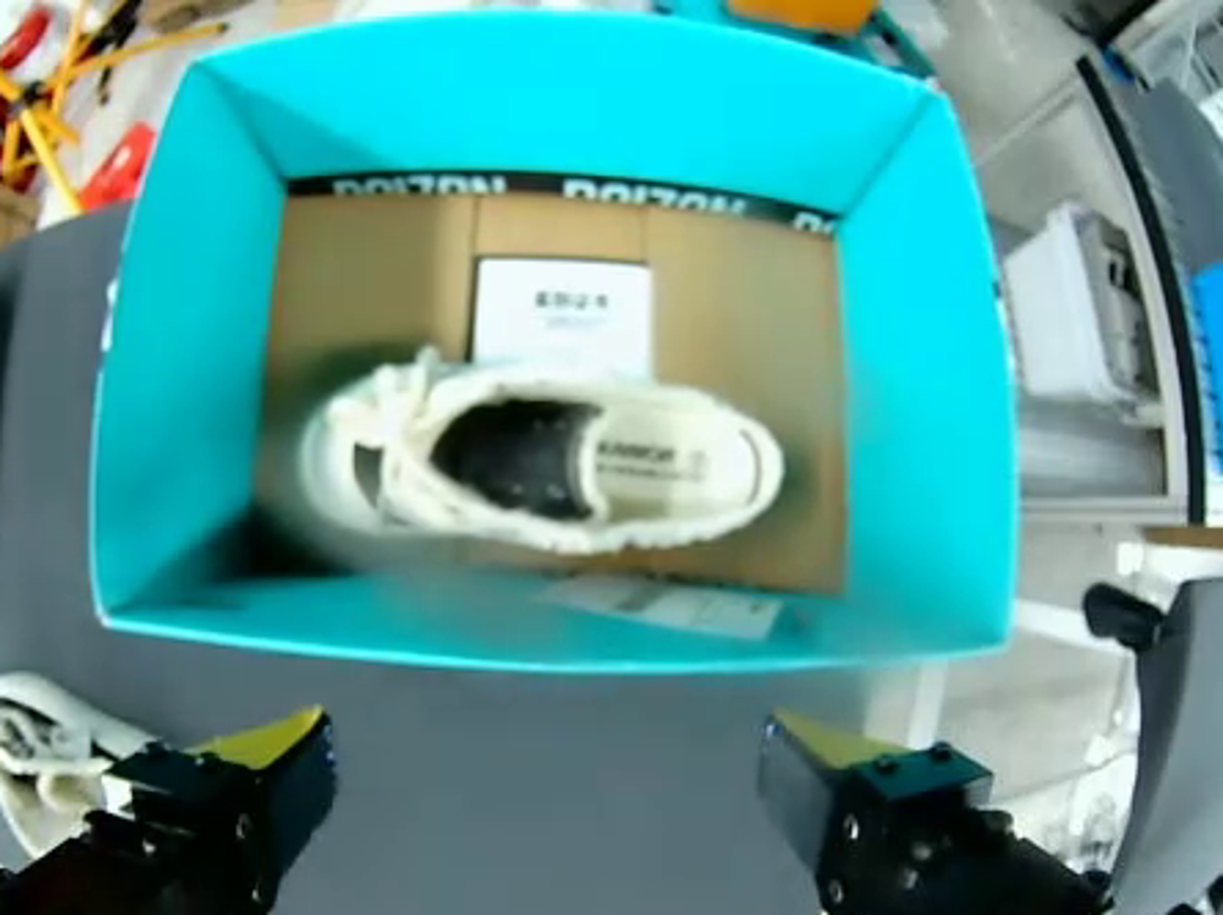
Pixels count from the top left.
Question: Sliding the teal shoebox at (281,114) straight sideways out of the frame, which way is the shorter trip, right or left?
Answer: Left.

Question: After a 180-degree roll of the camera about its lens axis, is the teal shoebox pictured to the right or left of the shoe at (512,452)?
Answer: Right.

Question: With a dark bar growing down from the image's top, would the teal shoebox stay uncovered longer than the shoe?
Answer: No.

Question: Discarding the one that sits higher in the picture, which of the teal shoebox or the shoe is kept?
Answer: The shoe.

